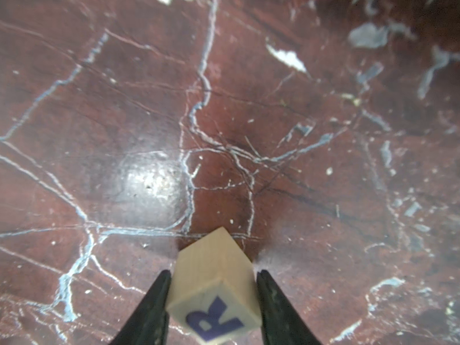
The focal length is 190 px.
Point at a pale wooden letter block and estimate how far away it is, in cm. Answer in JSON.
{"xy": [213, 297], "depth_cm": 7.4}
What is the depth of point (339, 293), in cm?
11.0
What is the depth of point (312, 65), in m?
0.072
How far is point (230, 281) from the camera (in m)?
0.076
